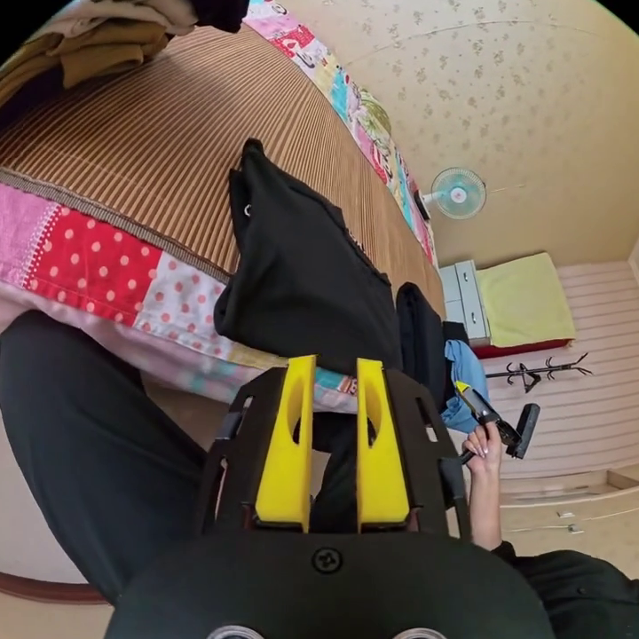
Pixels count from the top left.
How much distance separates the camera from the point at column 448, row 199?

Roughly 1.52 m from the viewpoint.

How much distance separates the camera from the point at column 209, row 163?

Roughly 0.30 m from the viewpoint.

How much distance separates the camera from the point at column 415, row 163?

Roughly 1.62 m from the viewpoint.

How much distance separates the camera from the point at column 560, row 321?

Roughly 1.71 m from the viewpoint.

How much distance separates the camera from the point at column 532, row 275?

Roughly 2.04 m from the viewpoint.

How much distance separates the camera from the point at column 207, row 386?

Roughly 0.32 m from the viewpoint.

